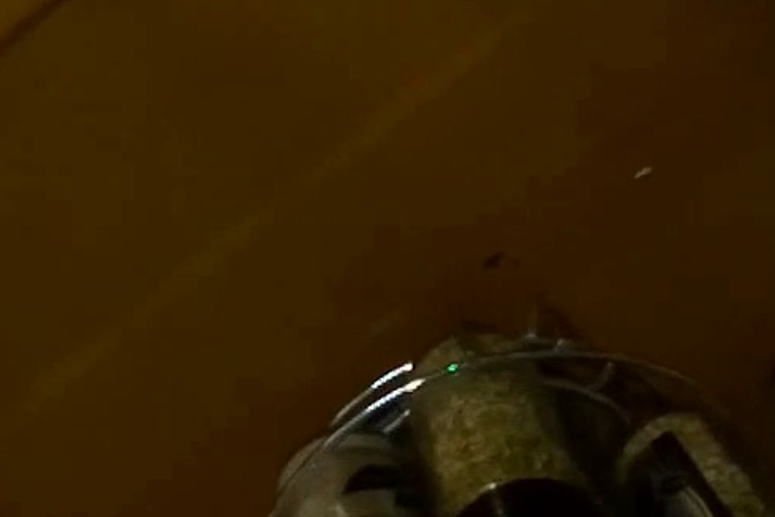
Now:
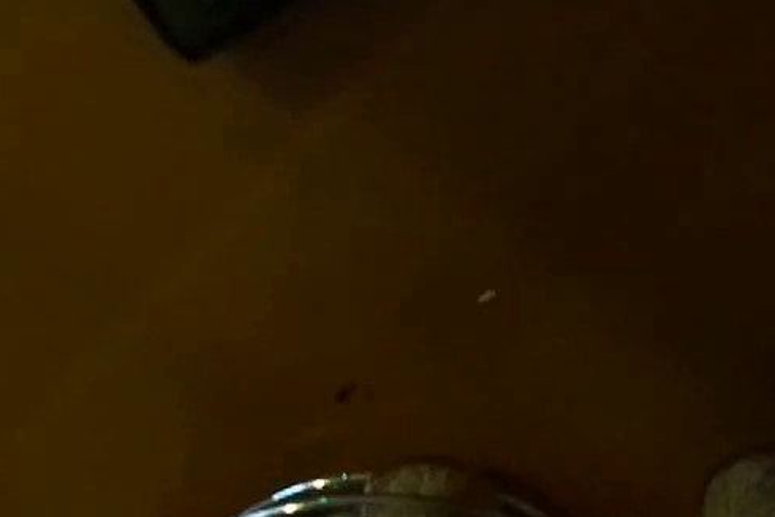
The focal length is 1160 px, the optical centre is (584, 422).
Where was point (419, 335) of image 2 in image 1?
[572, 207]
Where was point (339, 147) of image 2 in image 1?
[545, 20]
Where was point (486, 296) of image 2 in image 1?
[638, 173]
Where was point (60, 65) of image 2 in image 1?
out of view
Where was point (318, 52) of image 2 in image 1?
out of view
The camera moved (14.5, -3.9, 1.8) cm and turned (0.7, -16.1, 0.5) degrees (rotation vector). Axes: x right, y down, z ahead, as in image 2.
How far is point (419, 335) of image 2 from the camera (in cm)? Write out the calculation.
Match in image 1: (572, 207)
Lens distortion: small
Without the rotation = (572, 207) rotated by (-0.7, 16.1, -0.5) degrees = (904, 213)
Disparity in x = 904 - 419 = 485 px
Pixels from centre = 904 - 584 = 320 px
Depth = (focal length × move right - pixels from centre × move ahead) / disparity = (1160 × 14.5 - 320 × 1.8) / 485 = (16820 - 576) / 485 = 16244 / 485 = 33.5 cm
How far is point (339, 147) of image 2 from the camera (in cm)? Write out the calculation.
Match in image 1: (545, 20)
Lens distortion: small
Without the rotation = (545, 20) rotated by (-0.7, 16.1, -0.5) degrees = (873, 23)
Disparity in x = 873 - 339 = 534 px
Pixels from centre = 873 - 584 = 289 px
Depth = (focal length × move right - pixels from centre × move ahead) / disparity = (1160 × 14.5 - 289 × 1.8) / 534 = (16820 - 520.2) / 534 = 16299.8 / 534 = 30.5 cm
